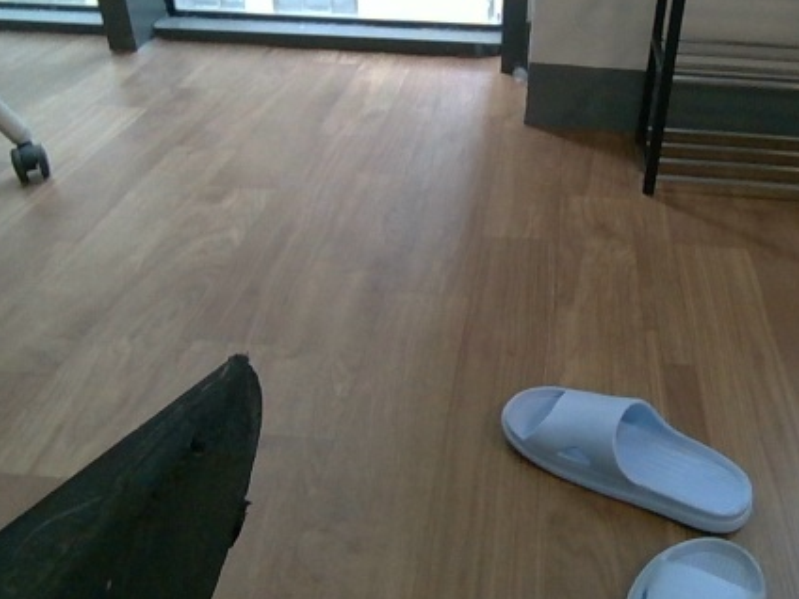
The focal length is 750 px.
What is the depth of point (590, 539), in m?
0.649
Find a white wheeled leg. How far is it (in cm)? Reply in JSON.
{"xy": [29, 157], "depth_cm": 118.3}
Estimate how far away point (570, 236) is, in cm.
103.1
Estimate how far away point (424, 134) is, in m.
1.311
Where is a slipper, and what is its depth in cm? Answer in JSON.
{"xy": [611, 445], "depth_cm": 66.4}
